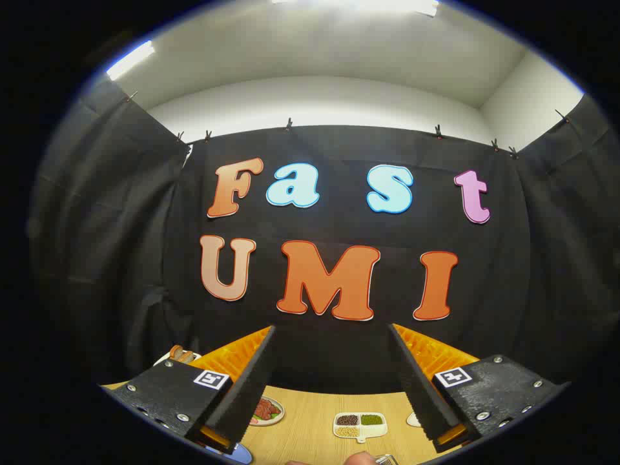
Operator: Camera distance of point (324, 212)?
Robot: approx. 794 mm
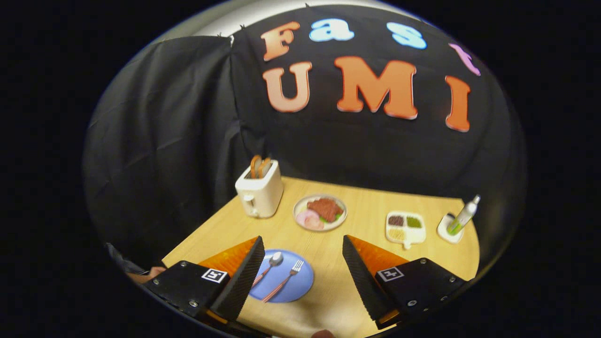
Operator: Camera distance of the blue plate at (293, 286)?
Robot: approx. 289 mm
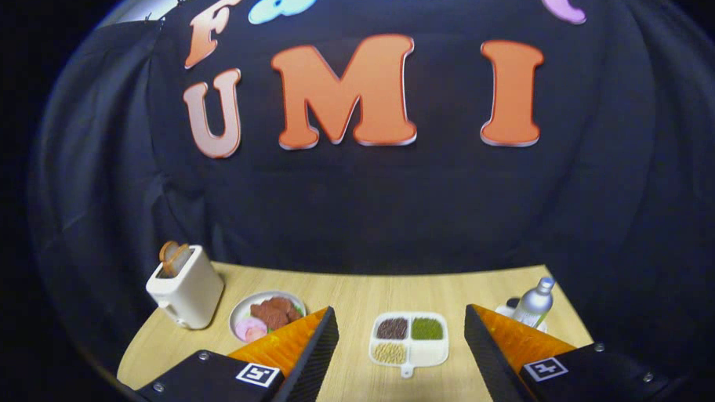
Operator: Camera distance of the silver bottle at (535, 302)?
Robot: approx. 298 mm
